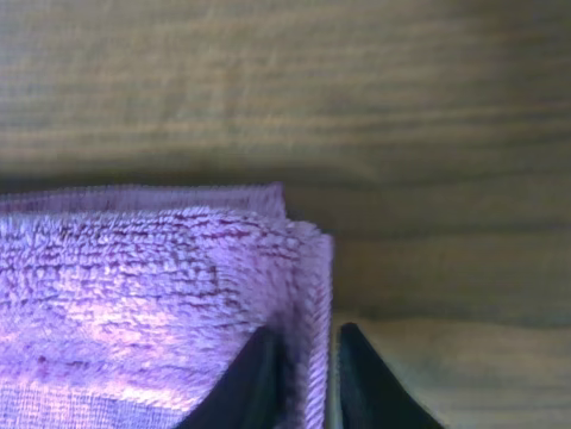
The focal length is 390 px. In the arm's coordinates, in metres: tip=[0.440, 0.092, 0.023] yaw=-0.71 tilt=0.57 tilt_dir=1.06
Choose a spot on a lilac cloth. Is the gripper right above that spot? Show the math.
Lilac cloth: pixel (105, 290)
Going straight down, the gripper lands at: (300, 353)
Gap right in the image ~ -0.064 m
Gap up in the image ~ 0.013 m
Image right, in the arm's axes = (cos(yaw), sin(yaw)) = (cos(-0.71), sin(-0.71)) = (0.758, -0.652)
Image up, in the arm's axes = (-sin(yaw), cos(yaw)) = (0.652, 0.758)
Move = gap right * image right + gap up * image up = -0.064 * (0.758, -0.652) + 0.013 * (0.652, 0.758) = (-0.040, 0.052) m
Goal = tip + move = (0.440, 0.092) + (-0.040, 0.052) = (0.400, 0.144) m
Distance to move = sqrt((-0.040)**2 + 0.052**2) = 0.066 m
Lined up (within 0.02 m)? 0.066 >= 0.02, so no
